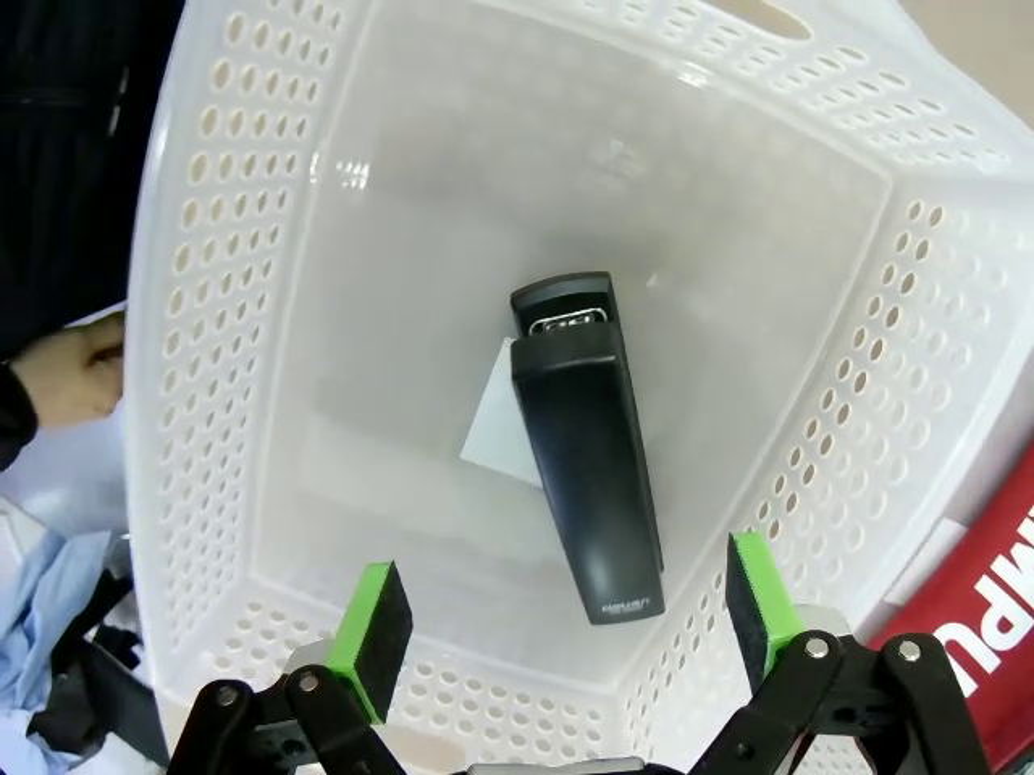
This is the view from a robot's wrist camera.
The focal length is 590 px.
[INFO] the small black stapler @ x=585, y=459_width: 29mm.
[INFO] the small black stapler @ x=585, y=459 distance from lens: 156mm.
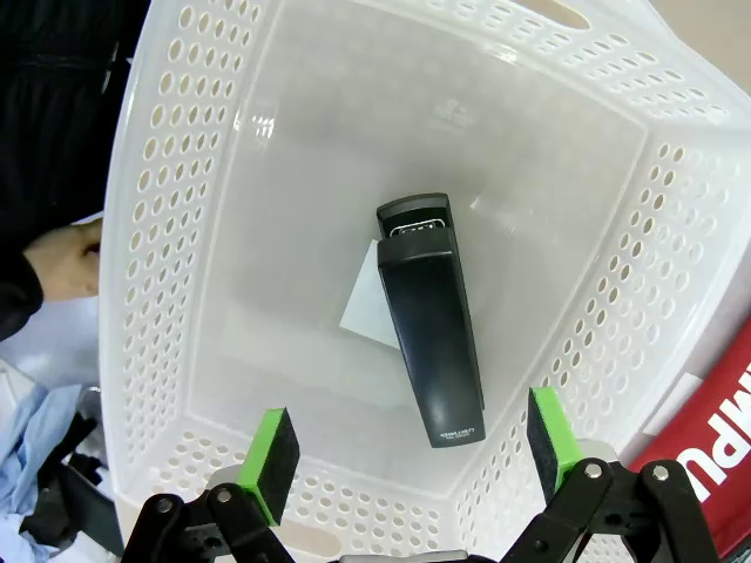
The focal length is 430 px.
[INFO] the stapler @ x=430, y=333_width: 29mm.
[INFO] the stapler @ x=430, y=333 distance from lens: 161mm.
